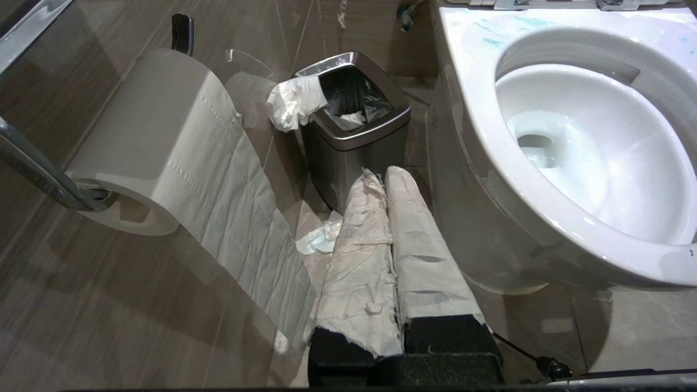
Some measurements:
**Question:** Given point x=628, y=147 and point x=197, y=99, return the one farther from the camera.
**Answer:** Ranking point x=628, y=147 and point x=197, y=99 by depth, the farther comes out as point x=628, y=147.

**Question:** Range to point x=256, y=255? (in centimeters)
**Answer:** Looking through the camera, point x=256, y=255 is about 33.3 centimetres away.

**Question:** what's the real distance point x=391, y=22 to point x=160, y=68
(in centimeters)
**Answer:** The distance from point x=391, y=22 to point x=160, y=68 is 94.7 centimetres.

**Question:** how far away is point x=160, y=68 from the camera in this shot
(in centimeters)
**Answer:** The camera sees point x=160, y=68 at a depth of 22.0 centimetres.

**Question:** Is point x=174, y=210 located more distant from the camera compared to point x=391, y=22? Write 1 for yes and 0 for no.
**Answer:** 0

